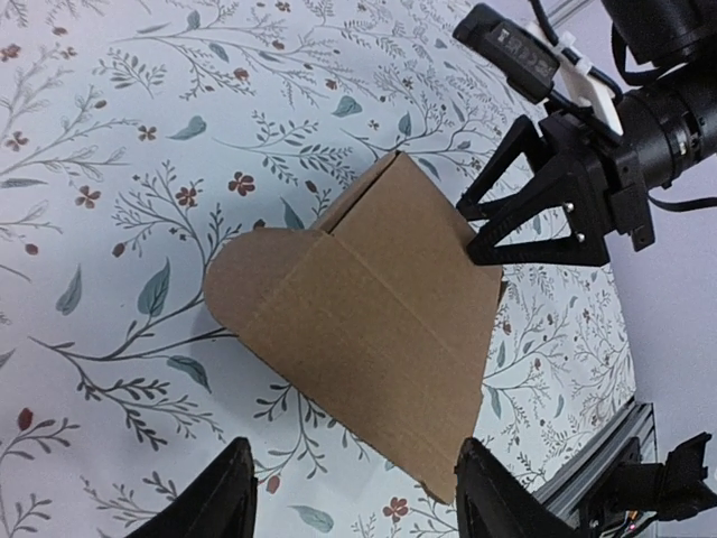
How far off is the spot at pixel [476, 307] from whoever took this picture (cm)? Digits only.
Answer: 19.3
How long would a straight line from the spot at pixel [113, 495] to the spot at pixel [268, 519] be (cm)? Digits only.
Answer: 8.2
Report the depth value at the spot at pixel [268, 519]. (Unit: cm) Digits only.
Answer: 17.0
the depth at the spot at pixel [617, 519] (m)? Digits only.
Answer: 0.332
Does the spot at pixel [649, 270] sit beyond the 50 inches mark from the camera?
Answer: No.
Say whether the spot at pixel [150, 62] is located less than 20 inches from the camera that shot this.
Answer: Yes.
